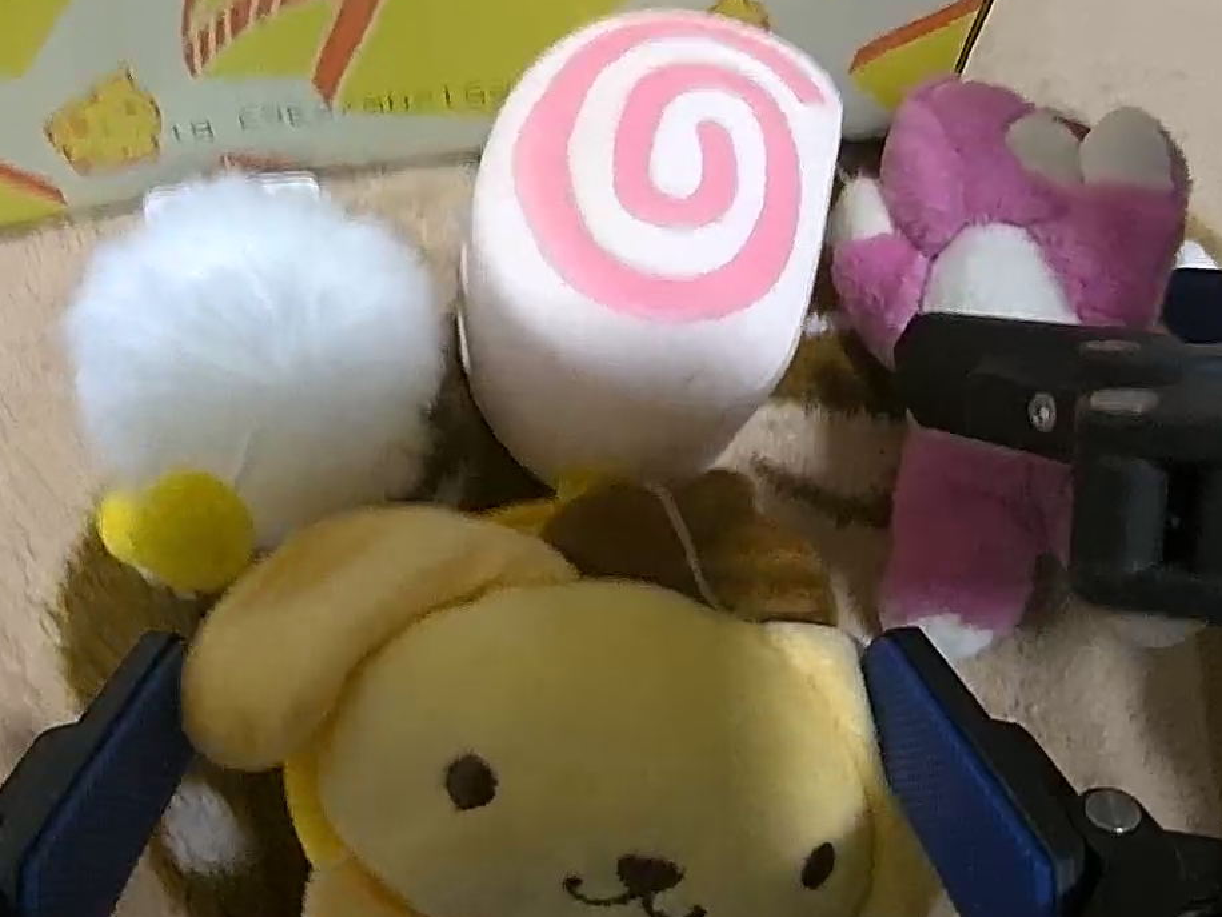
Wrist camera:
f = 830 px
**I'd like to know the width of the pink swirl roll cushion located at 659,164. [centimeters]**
About 5 centimeters across.

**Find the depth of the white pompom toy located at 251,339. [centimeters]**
I'd estimate 11 centimeters.

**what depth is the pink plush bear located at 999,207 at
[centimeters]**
Roughly 13 centimeters.

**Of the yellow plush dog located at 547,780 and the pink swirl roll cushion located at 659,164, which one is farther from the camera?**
My answer is the pink swirl roll cushion.

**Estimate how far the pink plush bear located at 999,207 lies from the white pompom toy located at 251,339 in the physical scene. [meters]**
I'd say 0.13 meters.

